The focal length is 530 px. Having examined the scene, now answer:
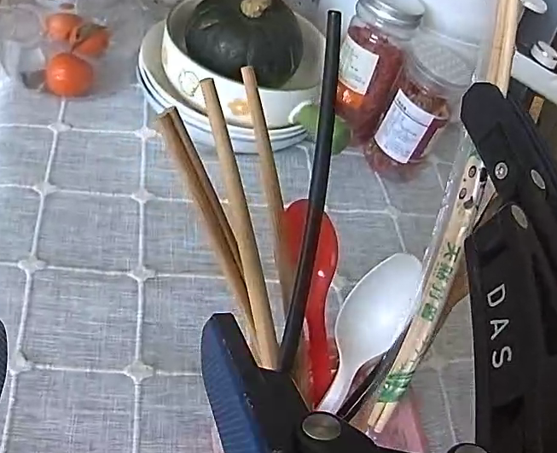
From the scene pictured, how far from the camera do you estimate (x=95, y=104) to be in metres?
0.433

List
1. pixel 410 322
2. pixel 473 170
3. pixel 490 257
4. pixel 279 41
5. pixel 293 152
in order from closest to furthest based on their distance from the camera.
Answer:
1. pixel 490 257
2. pixel 473 170
3. pixel 410 322
4. pixel 279 41
5. pixel 293 152

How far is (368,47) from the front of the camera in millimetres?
430

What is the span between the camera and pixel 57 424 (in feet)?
0.858

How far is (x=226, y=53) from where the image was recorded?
395 millimetres

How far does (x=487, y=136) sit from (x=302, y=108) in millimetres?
263

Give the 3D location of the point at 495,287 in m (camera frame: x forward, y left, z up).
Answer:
(0.129, -0.058, -0.016)

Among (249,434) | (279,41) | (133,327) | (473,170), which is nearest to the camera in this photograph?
(249,434)

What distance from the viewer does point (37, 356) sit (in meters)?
0.281

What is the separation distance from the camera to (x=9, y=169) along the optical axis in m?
0.359

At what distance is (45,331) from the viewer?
0.293 metres

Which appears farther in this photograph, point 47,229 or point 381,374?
point 47,229

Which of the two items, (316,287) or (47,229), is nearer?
(316,287)

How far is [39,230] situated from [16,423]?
14.0 centimetres

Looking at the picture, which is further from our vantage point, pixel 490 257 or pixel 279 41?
pixel 279 41

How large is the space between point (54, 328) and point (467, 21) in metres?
0.444

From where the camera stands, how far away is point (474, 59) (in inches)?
19.35

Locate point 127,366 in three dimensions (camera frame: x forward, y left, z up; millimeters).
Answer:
(299, 87, -85)

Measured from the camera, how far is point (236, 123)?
0.418 metres

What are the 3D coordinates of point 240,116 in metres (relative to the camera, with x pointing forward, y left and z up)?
(0.411, 0.029, 0.087)

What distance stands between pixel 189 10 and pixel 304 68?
0.368ft

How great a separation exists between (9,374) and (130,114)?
10.06 inches
